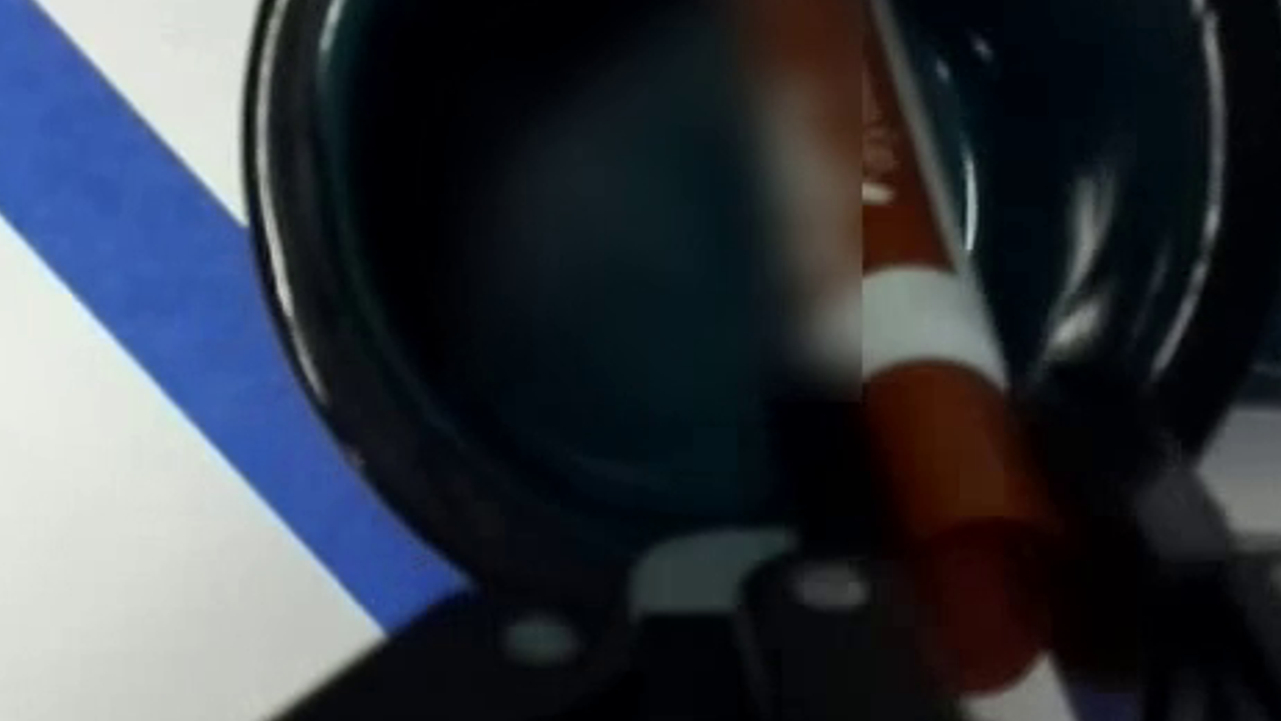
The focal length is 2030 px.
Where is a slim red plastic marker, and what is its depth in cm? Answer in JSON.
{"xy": [899, 317], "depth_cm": 16.8}
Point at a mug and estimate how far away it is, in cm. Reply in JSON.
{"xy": [492, 109], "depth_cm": 27.2}
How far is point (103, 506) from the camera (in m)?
0.280
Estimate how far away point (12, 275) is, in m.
0.281
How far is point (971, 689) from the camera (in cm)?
15.4
